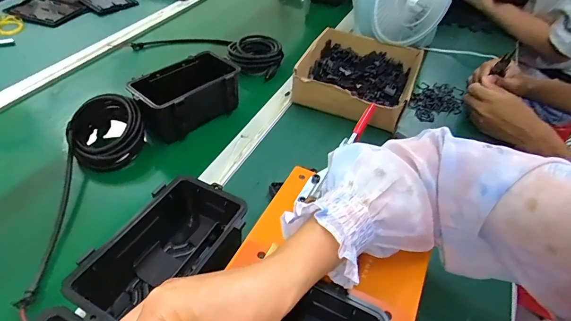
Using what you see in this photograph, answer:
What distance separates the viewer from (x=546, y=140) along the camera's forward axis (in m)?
0.542

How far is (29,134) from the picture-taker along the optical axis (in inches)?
53.05

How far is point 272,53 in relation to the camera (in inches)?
30.62

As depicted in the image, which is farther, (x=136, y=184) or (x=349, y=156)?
(x=136, y=184)

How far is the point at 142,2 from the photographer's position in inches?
38.17

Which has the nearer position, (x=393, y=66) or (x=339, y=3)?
(x=393, y=66)

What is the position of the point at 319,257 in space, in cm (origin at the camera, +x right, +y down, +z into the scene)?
(2.5, 7.1, 26.1)

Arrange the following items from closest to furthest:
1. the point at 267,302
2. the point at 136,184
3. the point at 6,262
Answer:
the point at 267,302 < the point at 136,184 < the point at 6,262

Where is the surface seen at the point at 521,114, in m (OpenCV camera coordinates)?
(0.387, -0.076, 0.585)

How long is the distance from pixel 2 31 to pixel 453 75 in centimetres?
107.0

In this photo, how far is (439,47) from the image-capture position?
83.7 centimetres

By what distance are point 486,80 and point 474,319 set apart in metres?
0.432

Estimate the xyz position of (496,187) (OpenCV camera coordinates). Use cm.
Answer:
(17.3, 2.2, 29.2)

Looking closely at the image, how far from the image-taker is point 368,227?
29.8cm

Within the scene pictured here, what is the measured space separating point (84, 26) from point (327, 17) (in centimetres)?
66.9

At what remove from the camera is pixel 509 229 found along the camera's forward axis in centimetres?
29.0

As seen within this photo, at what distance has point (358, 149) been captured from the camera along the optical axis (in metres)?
0.333

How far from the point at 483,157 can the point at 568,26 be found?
74.1 cm

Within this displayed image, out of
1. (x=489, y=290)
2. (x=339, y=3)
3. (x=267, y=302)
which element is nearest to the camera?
(x=267, y=302)

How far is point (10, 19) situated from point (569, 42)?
132.0cm

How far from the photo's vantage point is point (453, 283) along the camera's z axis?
407mm

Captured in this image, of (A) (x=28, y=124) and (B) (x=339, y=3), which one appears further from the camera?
(A) (x=28, y=124)

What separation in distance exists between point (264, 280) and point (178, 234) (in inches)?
9.95
